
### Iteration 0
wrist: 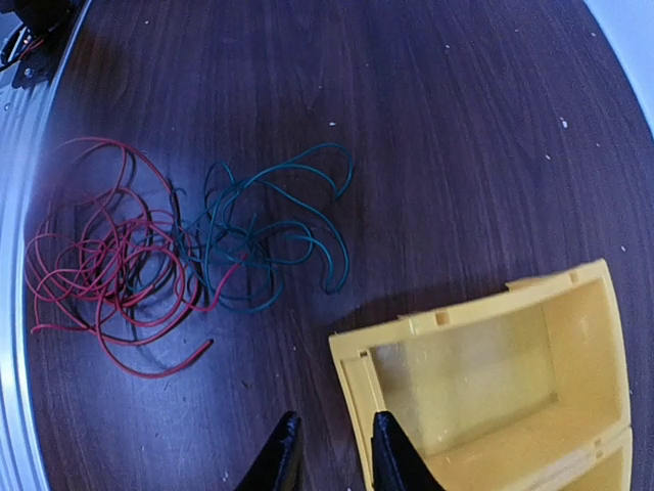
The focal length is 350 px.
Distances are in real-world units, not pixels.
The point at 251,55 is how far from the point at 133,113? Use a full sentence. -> The distance from the point at 133,113 to the point at 251,55 is 0.119 metres.
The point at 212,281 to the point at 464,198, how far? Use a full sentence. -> Between the point at 212,281 and the point at 464,198, the distance is 0.200 metres.

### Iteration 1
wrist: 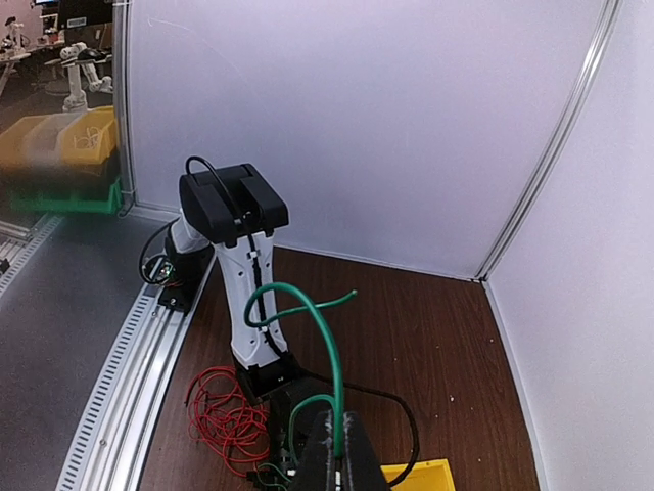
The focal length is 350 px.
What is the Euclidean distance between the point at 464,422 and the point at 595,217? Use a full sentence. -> Going straight from the point at 464,422 to the point at 595,217 covers 0.483 metres.
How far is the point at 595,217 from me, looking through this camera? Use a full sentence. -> Measured from the camera, the point at 595,217 is 0.559 metres away.
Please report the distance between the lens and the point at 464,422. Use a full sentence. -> The point at 464,422 is at a depth of 0.572 metres.
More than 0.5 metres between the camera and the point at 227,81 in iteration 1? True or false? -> True
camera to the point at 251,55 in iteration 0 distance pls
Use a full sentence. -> The point at 251,55 in iteration 0 lies at roughly 0.277 metres from the camera.
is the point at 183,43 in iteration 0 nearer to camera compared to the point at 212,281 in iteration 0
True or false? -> False
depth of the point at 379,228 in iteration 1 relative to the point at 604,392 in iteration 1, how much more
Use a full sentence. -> The additional distance from the camera to the point at 379,228 in iteration 1, beyond the point at 604,392 in iteration 1, is 0.439 metres.
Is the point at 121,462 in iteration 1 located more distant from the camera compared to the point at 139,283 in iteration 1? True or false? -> False
